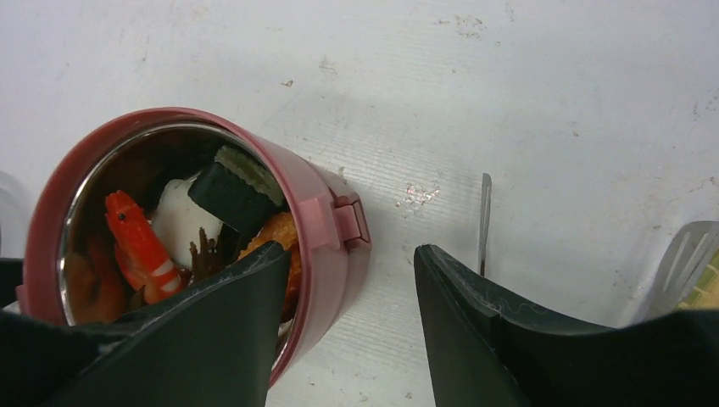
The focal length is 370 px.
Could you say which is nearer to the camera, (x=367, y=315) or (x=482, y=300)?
(x=482, y=300)

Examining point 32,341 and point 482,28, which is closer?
point 32,341

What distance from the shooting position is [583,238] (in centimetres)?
27.0

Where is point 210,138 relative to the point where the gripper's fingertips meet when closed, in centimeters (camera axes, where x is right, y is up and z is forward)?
(-7.1, 5.1, 3.8)

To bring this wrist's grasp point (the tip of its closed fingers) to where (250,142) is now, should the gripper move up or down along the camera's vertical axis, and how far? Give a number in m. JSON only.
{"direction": "up", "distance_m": 0.043}

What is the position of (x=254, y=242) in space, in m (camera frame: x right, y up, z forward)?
(-0.052, -0.020, 0.187)

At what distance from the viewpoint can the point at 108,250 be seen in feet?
0.655

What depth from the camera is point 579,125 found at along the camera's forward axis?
0.274 metres

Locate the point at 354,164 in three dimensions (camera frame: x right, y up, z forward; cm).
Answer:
(-0.2, 3.2, 31.2)

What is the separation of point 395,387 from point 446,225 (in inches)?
5.39

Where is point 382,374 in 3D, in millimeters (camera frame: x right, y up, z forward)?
(21, -139, 298)

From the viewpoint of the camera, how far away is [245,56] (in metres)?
0.340

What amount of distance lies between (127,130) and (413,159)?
0.658 feet

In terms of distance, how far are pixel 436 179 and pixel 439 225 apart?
3.7 cm

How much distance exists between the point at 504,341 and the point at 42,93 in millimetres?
512

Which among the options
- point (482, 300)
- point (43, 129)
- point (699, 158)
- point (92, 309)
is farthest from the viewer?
point (43, 129)

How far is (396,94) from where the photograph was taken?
1.006ft

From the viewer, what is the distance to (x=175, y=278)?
193mm

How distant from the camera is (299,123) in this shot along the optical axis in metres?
0.325

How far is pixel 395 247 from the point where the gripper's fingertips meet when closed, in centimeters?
15.7

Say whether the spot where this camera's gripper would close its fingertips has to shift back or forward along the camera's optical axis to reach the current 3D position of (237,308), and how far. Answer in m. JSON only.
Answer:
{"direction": "back", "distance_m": 0.059}

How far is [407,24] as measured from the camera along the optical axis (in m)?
0.307

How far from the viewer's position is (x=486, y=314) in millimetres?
76

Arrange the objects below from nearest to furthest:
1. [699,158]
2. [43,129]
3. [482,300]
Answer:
[482,300], [699,158], [43,129]

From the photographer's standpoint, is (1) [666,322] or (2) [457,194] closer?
(1) [666,322]

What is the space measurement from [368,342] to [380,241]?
0.274 feet

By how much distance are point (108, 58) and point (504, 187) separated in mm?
407
